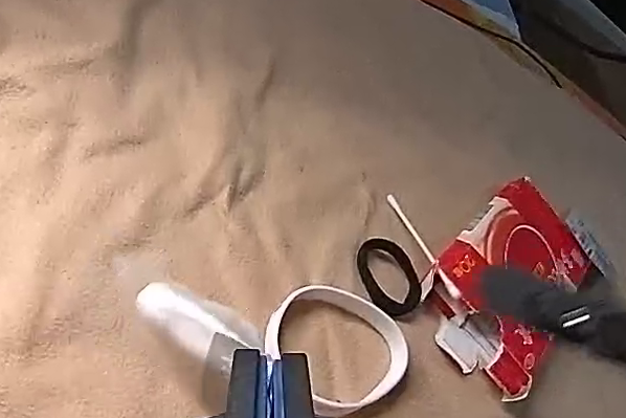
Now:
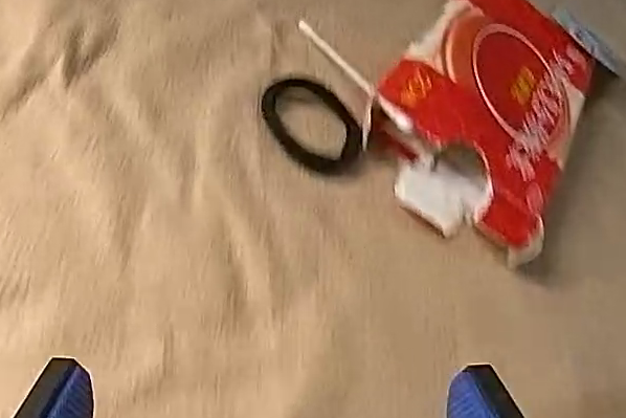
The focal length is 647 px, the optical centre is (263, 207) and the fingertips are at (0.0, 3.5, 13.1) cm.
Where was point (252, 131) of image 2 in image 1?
[348, 272]
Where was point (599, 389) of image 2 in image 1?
out of view
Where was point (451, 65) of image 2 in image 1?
[490, 251]
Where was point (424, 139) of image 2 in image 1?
[462, 303]
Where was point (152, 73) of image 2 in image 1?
[286, 213]
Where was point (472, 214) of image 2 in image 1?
[485, 363]
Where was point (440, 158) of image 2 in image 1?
[469, 319]
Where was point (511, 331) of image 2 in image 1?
out of view
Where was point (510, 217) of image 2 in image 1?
[510, 370]
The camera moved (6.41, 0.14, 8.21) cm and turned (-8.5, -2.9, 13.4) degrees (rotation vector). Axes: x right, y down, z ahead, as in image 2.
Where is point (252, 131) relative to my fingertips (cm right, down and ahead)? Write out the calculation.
In image 1: (348, 272)
Lens distortion: small
Corrected for the turn = (348, 272) rotated by (8.5, 2.9, -13.4) degrees = (383, 151)
Disparity in x = 383 - 252 = 131 px
Pixels from centre = 383 - 263 = 120 px
Depth = (focal length * move right - pixels from centre * move ahead) / disparity = (647 * 6.41 - 120 * 8.21) / 131 = (4147.27 - 985.2) / 131 = 3162.07 / 131 = 24.1 cm
Right of the camera = (x - centre x) * depth / focal length = (252 - 263) * 24.1 / 647 = -0.4 cm
Down from the camera = (y - centre y) * depth / focal length = (131 - 207) * 24.1 / 647 = -2.8 cm
Offset = (right, down, depth) - fingertips = (-0.4, -2.8, 24.1) - (0.0, 3.5, 13.1) = (-0.4, -6.3, 11.0) cm
If I closed now, would that point be between the fingertips? no
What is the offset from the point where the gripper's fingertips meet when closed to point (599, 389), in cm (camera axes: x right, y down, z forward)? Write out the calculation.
In image 1: out of view, so can't triangulate
Estimated depth: about 22.1 cm
Right of the camera: about 13.1 cm
Down from the camera: about 7.1 cm
Offset = (right, down, depth) - fingertips = (13.1, 7.1, 22.1) - (0.0, 3.5, 13.1) = (13.1, 3.6, 9.0) cm
If I closed now, would that point be between the fingertips? no
